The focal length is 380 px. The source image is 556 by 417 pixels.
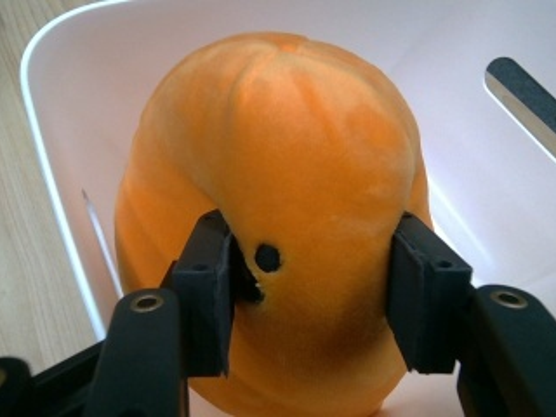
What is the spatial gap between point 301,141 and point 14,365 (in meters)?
0.06

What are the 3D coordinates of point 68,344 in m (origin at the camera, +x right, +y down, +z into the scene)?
(-0.122, 0.079, 0.217)

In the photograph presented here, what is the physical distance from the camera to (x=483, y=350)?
62mm

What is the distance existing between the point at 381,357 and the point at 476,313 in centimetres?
3.6

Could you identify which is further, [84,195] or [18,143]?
[18,143]

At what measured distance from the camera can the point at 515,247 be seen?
251mm

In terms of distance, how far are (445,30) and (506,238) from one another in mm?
144

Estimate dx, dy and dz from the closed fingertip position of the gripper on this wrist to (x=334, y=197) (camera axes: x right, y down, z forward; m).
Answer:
(0.004, -0.009, -0.033)

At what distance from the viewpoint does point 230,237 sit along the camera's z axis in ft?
0.28

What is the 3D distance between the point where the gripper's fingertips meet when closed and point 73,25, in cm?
11.2

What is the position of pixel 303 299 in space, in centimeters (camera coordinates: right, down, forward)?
(0.5, 2.0, 8.2)

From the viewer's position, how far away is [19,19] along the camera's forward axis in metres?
0.33

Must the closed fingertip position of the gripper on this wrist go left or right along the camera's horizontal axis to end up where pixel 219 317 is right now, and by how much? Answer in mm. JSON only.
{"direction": "left", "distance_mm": 19}

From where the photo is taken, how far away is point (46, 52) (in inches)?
5.13

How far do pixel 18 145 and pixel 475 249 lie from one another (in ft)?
1.11

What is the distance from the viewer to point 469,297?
69 millimetres

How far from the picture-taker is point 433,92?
264mm

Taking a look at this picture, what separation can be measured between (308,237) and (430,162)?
23.2 centimetres

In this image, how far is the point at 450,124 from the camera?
0.26 meters

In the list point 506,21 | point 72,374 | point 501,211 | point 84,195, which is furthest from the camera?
point 501,211

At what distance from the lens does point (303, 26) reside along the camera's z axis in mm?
199

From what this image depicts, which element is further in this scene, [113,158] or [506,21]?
[506,21]

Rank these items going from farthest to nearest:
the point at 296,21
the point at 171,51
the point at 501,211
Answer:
the point at 501,211
the point at 296,21
the point at 171,51

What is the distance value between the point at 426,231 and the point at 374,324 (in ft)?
0.08

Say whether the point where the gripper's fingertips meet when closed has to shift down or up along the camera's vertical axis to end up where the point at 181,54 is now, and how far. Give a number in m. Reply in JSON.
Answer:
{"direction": "up", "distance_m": 0.078}

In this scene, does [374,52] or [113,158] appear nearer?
[113,158]

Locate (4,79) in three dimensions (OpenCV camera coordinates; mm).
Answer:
(-220, -104, 298)
